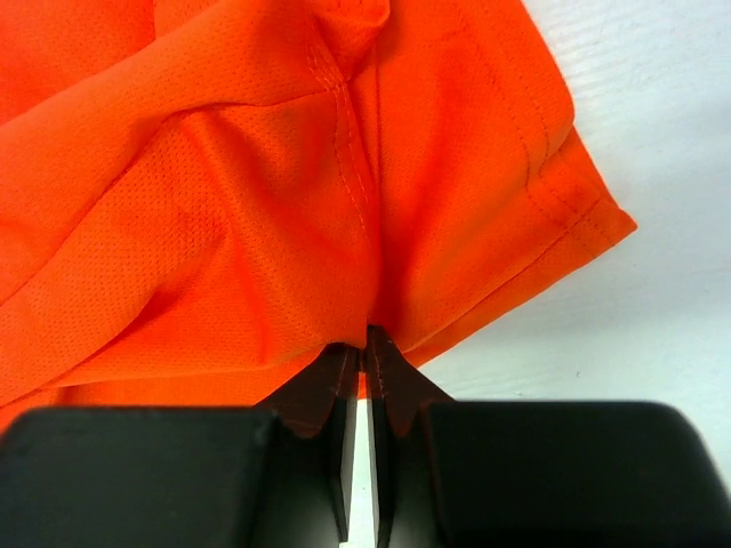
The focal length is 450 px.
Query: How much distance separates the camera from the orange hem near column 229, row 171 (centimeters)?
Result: about 13.0 cm
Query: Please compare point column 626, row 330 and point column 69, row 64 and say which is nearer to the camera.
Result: point column 69, row 64
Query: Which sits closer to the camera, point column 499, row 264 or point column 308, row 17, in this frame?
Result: point column 308, row 17
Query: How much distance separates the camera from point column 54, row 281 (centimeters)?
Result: about 14.3 cm
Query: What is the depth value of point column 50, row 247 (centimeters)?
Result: about 14.5 cm
